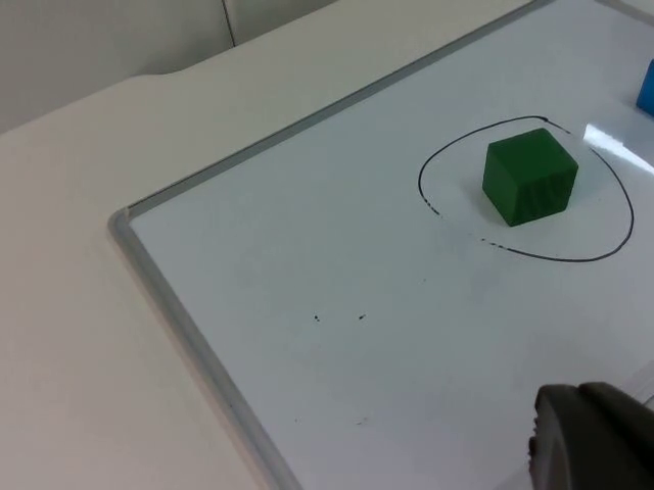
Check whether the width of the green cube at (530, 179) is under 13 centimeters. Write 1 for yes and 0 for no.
1
